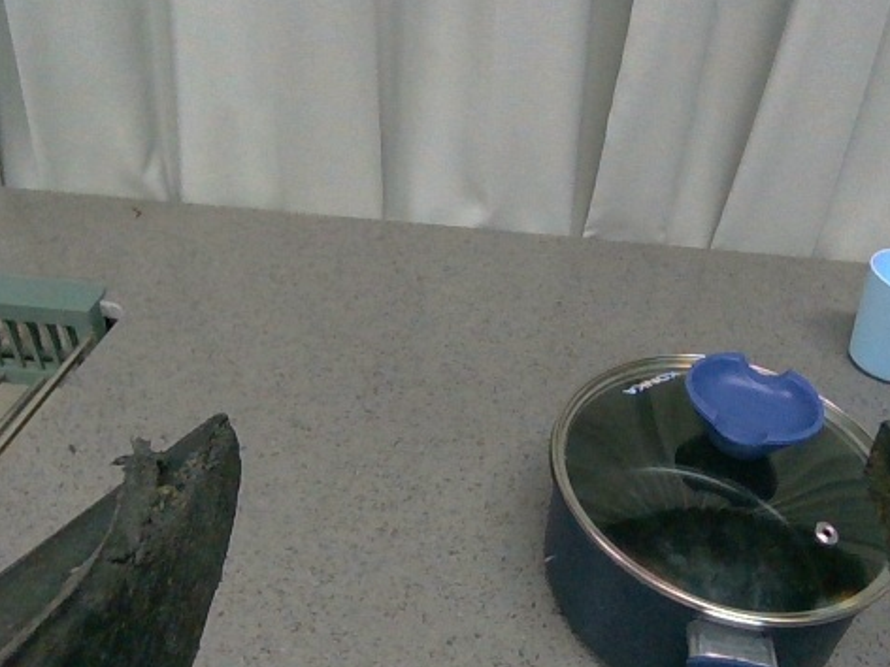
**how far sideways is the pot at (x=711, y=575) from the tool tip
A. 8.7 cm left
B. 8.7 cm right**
B

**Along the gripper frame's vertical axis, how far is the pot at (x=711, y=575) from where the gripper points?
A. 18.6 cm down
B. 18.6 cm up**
A

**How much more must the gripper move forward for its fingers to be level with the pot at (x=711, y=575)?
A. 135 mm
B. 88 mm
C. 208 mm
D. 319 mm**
A

